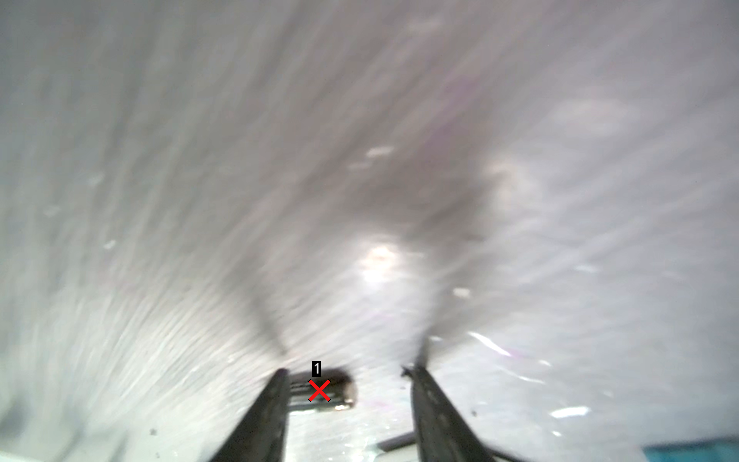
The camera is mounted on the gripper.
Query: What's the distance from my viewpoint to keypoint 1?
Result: 0.110m
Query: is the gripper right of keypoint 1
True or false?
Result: True
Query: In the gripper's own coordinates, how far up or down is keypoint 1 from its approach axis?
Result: Down by 0.017m
